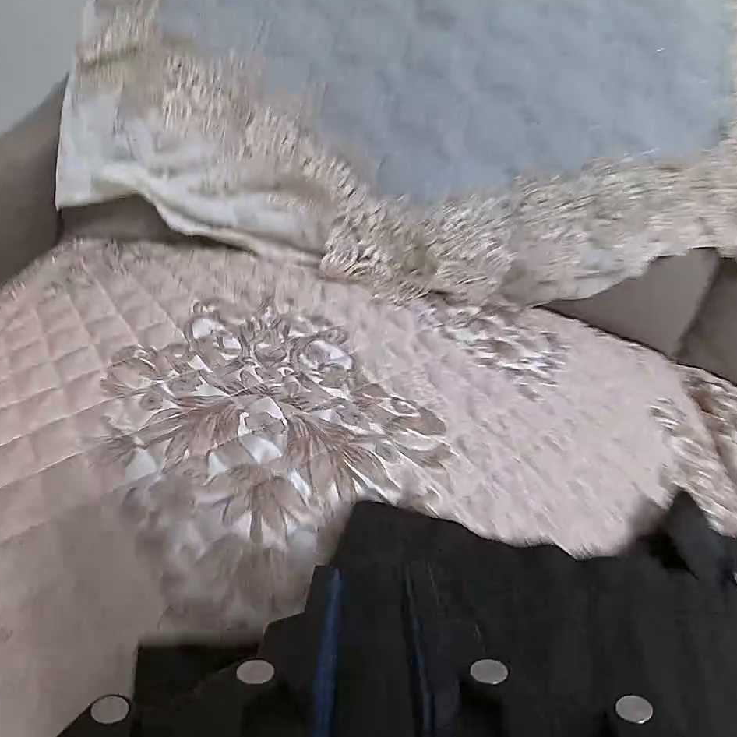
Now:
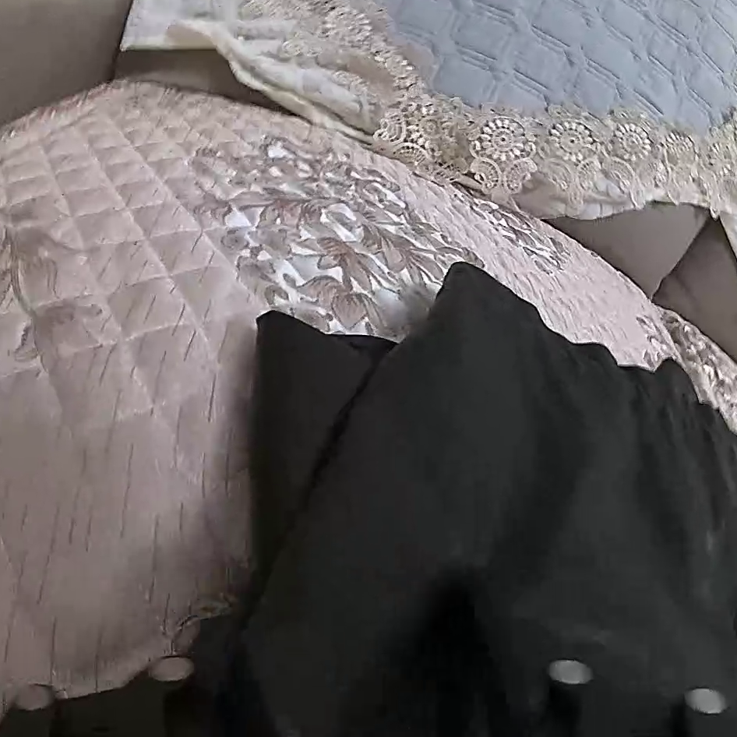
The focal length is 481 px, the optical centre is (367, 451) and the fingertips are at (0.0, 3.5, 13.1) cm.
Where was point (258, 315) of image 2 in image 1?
[139, 638]
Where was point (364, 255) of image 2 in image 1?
[282, 478]
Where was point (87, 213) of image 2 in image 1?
[0, 486]
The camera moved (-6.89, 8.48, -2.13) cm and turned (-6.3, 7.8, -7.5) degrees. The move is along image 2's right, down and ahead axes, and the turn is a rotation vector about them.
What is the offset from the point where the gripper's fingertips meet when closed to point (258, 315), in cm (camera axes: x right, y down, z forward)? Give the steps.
Match in image 1: (139, 638)
Lens distortion: too large to triangulate
Estimated depth ≈ 17.6 cm
Right of the camera ≈ -4.2 cm
Down from the camera ≈ -5.2 cm
From the fingertips = (right, down, depth) - fingertips = (-4.2, -5.2, 17.6) - (0.0, 3.5, 13.1) = (-4.2, -8.7, 4.5) cm
Would closing now pinch that exact spot? no
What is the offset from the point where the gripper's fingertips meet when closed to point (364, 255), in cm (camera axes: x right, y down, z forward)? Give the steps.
Match in image 1: (282, 478)
Lens distortion: too large to triangulate
Estimated depth ≈ 24.2 cm
Right of the camera ≈ -0.2 cm
Down from the camera ≈ -10.5 cm
From the fingertips = (right, down, depth) - fingertips = (-0.2, -10.5, 24.2) - (0.0, 3.5, 13.1) = (-0.2, -14.0, 11.1) cm
Would closing now pinch that exact spot? no
